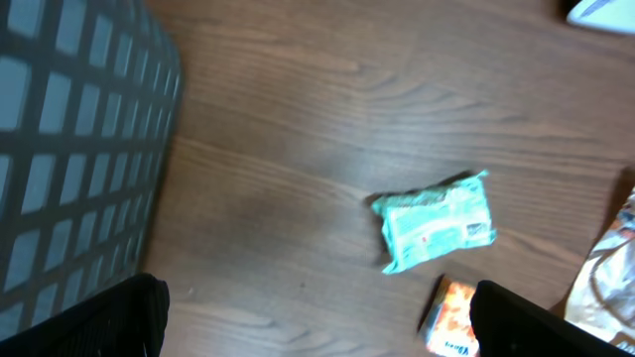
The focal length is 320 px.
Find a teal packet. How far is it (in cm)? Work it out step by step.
Location: (438, 218)
Edges: (384, 236), (488, 209)
Size in pixels = sqrt((488 - 384)^2 + (236 - 209)^2) = 107 px
Actual size ≈ 11.0 cm
Depth = focal length * actual size / size in pixels = 320 * 11.0 / 107 = 32.9 cm
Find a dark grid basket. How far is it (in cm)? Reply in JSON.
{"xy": [91, 77], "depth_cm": 16.1}
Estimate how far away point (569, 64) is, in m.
0.336
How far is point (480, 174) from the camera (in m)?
0.330
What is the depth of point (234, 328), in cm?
34.4
